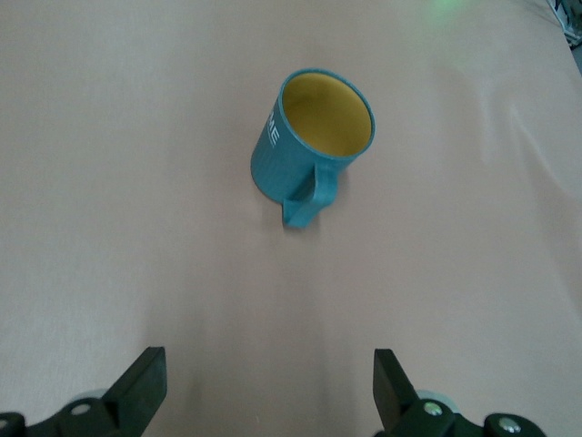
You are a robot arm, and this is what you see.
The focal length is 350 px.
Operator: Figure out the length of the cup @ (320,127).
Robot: 11.6 cm
